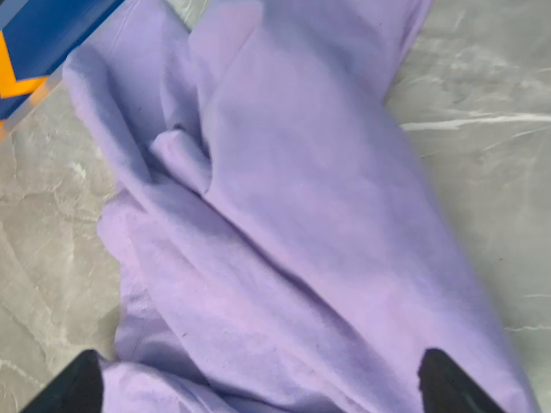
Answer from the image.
Operator: I'm aiming for the lavender cloth at column 290, row 47: left or right from here?
Robot: right
Operator: From the wrist camera's point of view, how high or low is the lavender cloth at column 290, row 47 relative to the gripper's aim, in centimetres? No need to be exact. Say it as you would aloud.
Robot: up: four centimetres
Operator: How far does the hand need to go straight ahead to be even with the lavender cloth at column 290, row 47, in centimetres? No need to be exact. Say it as you would aloud.
Robot: sixteen centimetres
